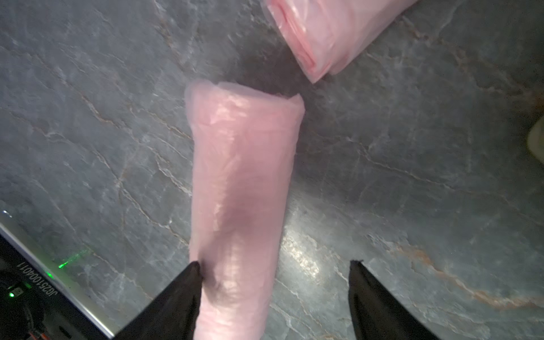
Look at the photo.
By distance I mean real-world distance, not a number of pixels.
[INFO] pixel column 107, row 251 to pixel column 322, row 87 straight line: 21 cm
[INFO] viewer distance to pixel column 372, row 140: 11 cm
[INFO] camera range to pixel column 188, row 190: 14 cm
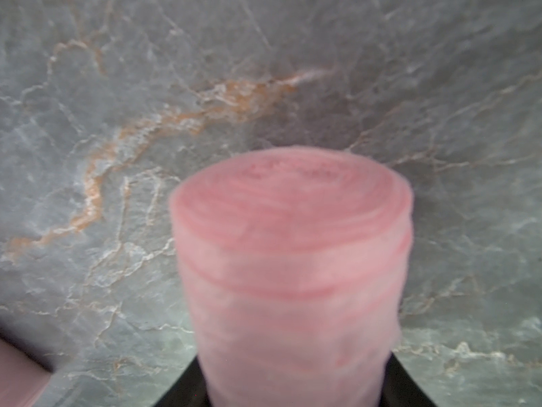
[INFO] pixel column 151, row 269 to pixel column 80, row 342 straight line: 9 cm
[INFO] viewer distance to pixel column 529, row 76: 5 cm
[INFO] camera range to pixel column 80, row 342: 15 cm
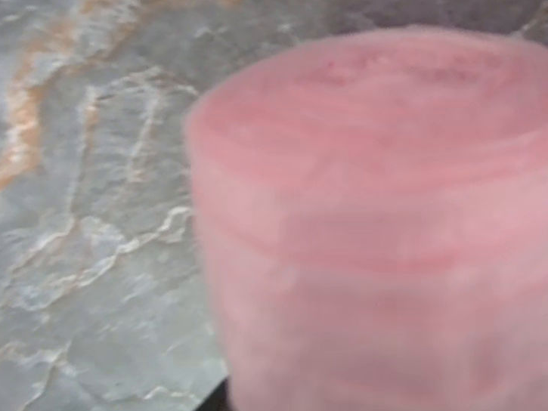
[INFO] pixel column 94, row 172 to pixel column 108, row 390 straight line: 6 cm
[INFO] viewer distance to pixel column 9, row 399: 17 cm
[INFO] camera range to pixel column 108, row 390: 16 cm
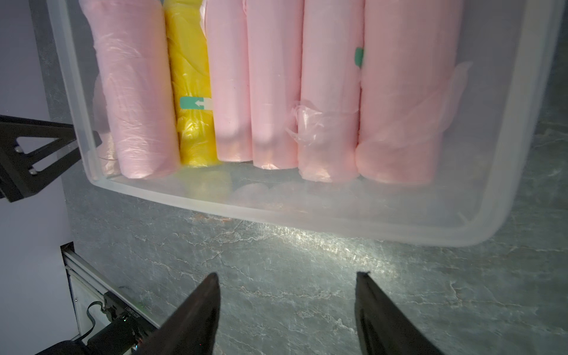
[INFO] pixel column 210, row 295 to pixel column 407, row 256 straight line: 16 cm
[INFO] viewer distance to pixel column 119, row 139: 16 cm
[INFO] camera range to pixel column 407, row 256: 17 cm
